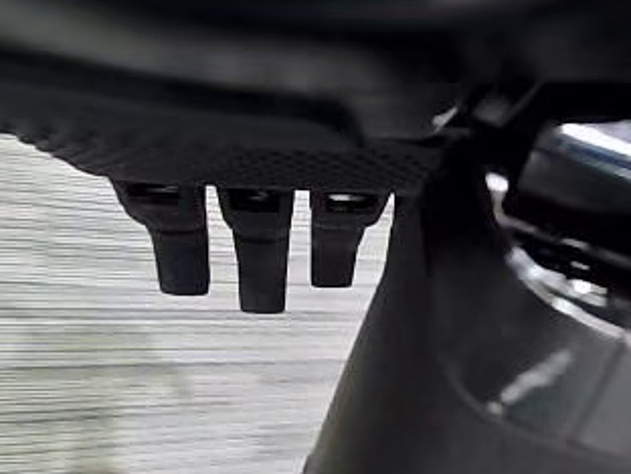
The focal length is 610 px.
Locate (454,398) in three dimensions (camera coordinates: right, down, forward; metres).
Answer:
(0.015, 0.018, 0.066)

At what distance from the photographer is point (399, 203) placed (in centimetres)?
8.8

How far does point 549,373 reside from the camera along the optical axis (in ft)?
0.201

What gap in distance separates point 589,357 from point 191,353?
1.944ft

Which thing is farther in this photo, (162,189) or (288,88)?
(162,189)

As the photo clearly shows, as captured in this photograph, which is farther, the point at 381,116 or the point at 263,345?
the point at 263,345

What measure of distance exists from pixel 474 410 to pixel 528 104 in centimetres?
3.3

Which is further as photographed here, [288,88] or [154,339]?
[154,339]

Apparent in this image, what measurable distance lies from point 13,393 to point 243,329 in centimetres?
22.3

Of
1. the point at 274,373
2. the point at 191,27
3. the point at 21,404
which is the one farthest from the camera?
the point at 274,373

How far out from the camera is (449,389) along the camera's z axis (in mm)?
66

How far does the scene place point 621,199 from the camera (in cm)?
6.9

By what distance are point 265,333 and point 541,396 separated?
1.975 feet

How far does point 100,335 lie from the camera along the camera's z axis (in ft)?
1.966

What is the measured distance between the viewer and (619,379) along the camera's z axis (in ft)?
0.196

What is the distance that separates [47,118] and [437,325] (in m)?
0.046

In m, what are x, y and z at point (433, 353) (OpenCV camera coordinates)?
(0.013, 0.013, 0.067)

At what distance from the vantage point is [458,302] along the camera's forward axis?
0.215 feet

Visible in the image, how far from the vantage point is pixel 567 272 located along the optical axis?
0.219 feet

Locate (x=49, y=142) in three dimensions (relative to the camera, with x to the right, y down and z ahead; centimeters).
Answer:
(-3.2, -1.1, 7.6)

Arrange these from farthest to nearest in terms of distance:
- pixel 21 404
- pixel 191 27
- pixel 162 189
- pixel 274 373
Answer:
1. pixel 274 373
2. pixel 21 404
3. pixel 162 189
4. pixel 191 27

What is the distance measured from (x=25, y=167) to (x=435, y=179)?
2.034 feet

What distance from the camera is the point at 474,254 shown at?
0.216ft
